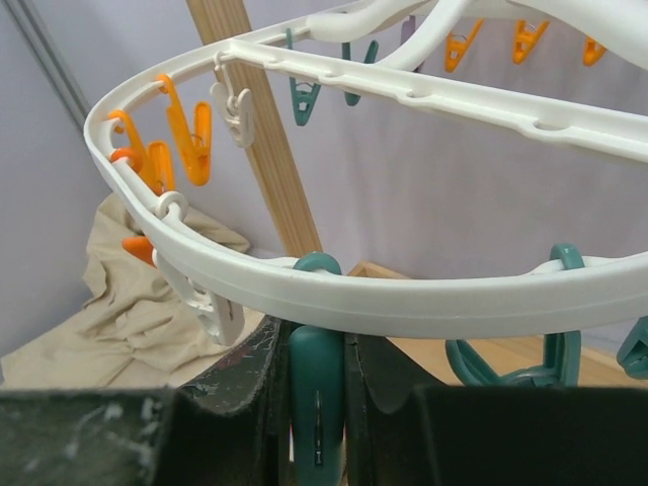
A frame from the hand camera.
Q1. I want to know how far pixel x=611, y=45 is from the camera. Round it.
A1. 8 inches

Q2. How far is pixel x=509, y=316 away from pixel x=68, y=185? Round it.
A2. 36 inches

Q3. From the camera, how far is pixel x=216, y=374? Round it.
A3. 3 inches

